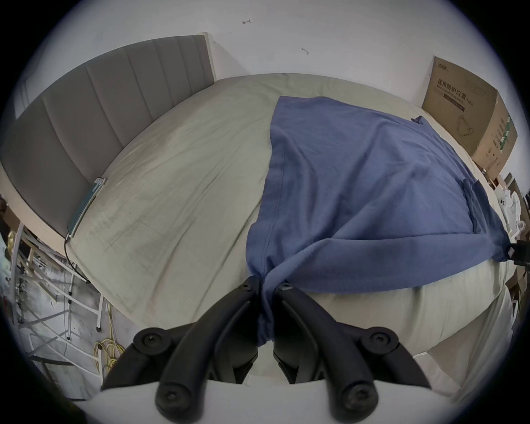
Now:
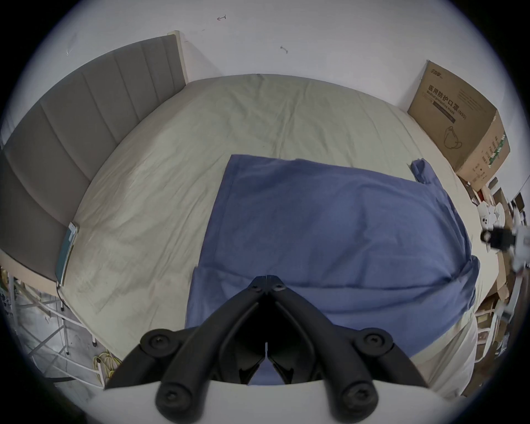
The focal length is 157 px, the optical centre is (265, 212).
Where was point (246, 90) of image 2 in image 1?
[275, 82]
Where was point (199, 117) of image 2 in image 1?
[237, 96]
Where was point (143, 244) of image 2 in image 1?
[187, 171]
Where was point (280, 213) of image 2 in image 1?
[328, 145]
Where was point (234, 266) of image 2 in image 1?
[292, 177]
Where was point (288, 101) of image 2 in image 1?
[315, 88]
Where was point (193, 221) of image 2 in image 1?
[244, 150]
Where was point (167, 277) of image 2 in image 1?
[213, 192]
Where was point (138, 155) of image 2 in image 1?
[180, 121]
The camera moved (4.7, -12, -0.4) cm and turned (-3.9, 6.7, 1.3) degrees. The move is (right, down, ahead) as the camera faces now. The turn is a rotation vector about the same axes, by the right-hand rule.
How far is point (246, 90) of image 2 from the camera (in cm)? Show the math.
Match in image 1: (275, 82)
Lens distortion: too large to triangulate
Estimated depth ≈ 48.4 cm
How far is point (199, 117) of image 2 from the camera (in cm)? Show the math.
Match in image 1: (237, 96)
Lens distortion: too large to triangulate
Estimated depth ≈ 37.3 cm
